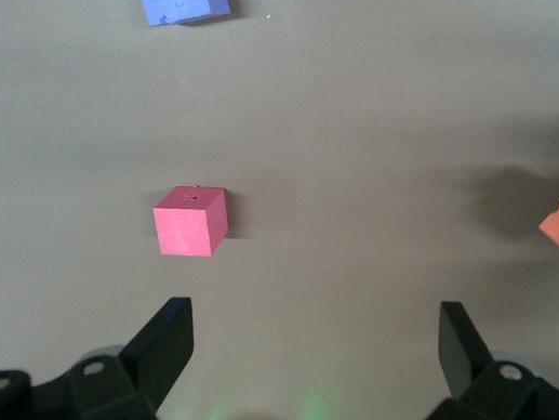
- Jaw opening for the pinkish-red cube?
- About 0.079 m across.
